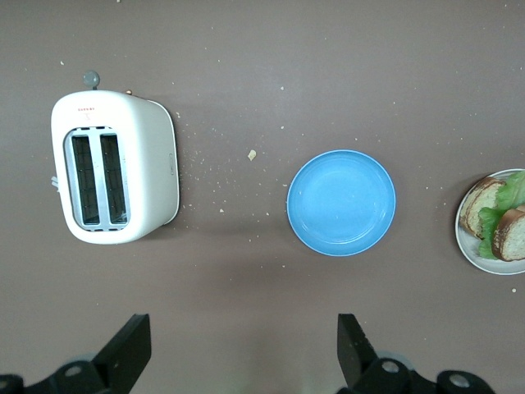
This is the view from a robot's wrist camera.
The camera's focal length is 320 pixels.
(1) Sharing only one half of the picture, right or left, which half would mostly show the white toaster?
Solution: Left
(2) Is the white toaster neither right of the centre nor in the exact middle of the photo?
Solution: Yes
